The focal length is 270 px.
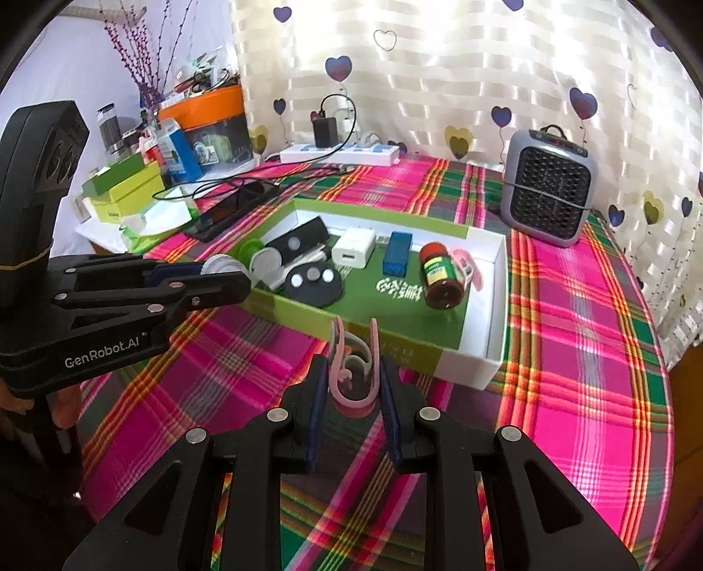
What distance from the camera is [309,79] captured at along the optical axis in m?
0.47

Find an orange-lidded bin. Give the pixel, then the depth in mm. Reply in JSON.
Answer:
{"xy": [206, 118], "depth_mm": 453}

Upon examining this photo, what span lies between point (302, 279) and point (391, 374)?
0.14m

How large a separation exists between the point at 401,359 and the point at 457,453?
0.11m

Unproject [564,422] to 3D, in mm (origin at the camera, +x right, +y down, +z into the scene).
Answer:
(150, 89, 127)

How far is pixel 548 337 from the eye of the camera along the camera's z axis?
180mm

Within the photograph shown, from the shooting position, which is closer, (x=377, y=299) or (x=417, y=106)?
(x=377, y=299)

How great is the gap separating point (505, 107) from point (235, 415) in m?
0.60

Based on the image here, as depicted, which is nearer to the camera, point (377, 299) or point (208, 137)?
point (377, 299)

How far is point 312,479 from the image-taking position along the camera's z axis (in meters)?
0.13

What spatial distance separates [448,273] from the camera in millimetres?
194

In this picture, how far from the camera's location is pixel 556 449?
116mm

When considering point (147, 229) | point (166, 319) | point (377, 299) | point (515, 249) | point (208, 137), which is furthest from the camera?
point (208, 137)

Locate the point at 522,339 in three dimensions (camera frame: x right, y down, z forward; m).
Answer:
(0.137, 0.036, 0.181)

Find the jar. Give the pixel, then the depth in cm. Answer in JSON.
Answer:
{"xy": [219, 265], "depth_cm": 14.1}

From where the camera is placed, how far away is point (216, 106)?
0.44 meters

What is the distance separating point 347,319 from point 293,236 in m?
0.13

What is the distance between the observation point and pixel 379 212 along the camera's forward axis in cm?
26.8

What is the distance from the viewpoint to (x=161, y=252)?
1.050 feet

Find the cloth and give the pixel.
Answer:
(584, 351)

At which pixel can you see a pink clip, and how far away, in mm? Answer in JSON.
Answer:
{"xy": [353, 374], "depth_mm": 119}
